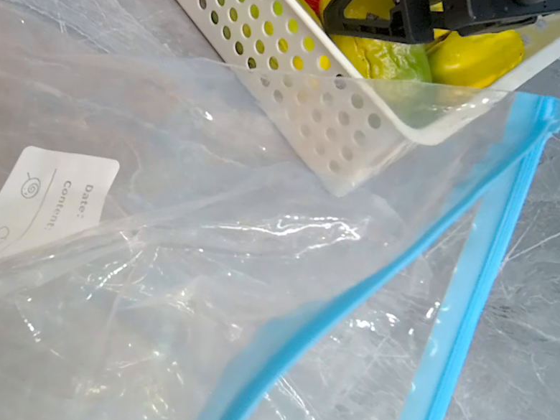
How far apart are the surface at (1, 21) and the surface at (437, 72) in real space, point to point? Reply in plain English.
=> The estimated distance from the surface at (437, 72) to the surface at (1, 21) is 12.3 in.
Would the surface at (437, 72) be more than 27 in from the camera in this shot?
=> no
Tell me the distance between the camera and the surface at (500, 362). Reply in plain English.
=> The surface at (500, 362) appears at a camera distance of 13.4 in.
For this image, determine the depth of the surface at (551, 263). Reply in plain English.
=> The camera is separated from the surface at (551, 263) by 16.0 in.
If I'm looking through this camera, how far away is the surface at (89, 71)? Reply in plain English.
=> The surface at (89, 71) sits 12.2 in from the camera.
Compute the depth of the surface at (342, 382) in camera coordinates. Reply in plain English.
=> The surface at (342, 382) has a depth from the camera of 11.3 in.
